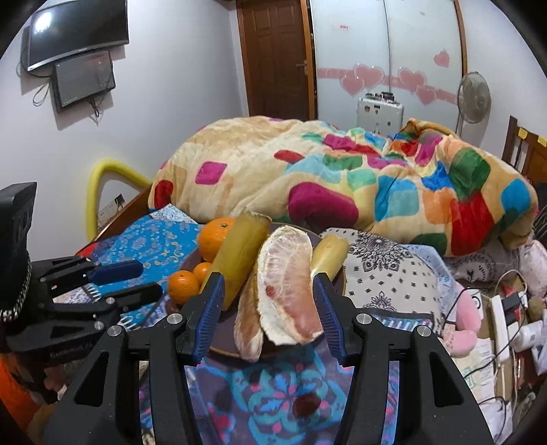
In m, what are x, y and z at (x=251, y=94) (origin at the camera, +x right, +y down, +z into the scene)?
(-0.210, -1.683, 2.311)

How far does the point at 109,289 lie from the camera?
242 millimetres

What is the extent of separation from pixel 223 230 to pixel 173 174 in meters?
0.529

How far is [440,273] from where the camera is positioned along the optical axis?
30.5 cm

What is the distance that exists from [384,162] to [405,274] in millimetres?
481

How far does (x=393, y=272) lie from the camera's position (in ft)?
0.716

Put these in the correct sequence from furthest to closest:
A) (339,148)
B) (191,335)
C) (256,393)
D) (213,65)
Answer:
(213,65), (339,148), (256,393), (191,335)

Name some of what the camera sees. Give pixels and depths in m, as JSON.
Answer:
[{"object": "pomelo wedge", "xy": [287, 281], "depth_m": 0.165}]

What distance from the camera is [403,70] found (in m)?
1.142

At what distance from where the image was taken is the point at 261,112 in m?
2.448

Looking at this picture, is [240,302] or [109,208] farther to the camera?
[109,208]

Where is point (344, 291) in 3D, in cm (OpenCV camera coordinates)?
(7.8, 6.5, 19.7)

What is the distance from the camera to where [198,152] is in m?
0.658

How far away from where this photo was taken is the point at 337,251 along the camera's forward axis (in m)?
0.206

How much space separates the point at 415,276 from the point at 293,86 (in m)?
2.551

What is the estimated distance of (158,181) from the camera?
26.47 inches

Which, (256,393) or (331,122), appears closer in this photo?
(256,393)

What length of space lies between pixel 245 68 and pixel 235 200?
97.56 inches
